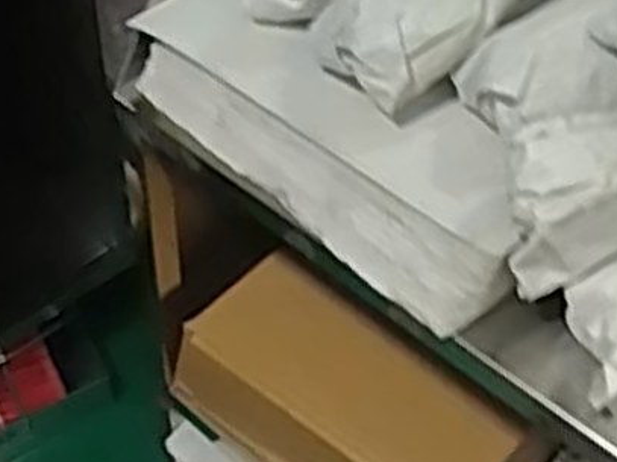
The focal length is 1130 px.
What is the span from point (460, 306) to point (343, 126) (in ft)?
0.442

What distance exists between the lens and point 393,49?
659 millimetres

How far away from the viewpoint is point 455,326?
649 mm

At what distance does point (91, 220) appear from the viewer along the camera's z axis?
1.470 metres

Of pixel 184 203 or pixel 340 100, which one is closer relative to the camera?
pixel 340 100

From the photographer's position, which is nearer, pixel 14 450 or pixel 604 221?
pixel 604 221

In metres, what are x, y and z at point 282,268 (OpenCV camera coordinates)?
(-0.023, 0.033, 0.995)

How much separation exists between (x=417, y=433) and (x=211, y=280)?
24.1cm

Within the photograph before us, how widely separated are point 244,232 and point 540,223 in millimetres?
449

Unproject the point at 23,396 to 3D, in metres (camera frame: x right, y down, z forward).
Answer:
(-0.367, 0.212, 1.450)

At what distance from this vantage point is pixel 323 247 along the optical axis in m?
0.703

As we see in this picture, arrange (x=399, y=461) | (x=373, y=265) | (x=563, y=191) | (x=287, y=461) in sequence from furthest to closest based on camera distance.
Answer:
(x=287, y=461) → (x=399, y=461) → (x=373, y=265) → (x=563, y=191)

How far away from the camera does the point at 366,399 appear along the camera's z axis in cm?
91.1

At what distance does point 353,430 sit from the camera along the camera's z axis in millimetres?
890

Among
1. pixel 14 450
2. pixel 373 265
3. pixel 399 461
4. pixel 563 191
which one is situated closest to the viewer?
pixel 563 191

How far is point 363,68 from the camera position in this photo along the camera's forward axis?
674mm

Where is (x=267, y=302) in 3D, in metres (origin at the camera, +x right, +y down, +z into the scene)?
(-0.036, 0.061, 0.980)

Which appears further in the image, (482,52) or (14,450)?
(14,450)

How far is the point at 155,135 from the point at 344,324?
0.257 m

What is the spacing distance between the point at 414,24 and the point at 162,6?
0.214 m

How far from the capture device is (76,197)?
1.483 meters

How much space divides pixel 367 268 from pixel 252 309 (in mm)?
309

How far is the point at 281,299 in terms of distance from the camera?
0.980 metres
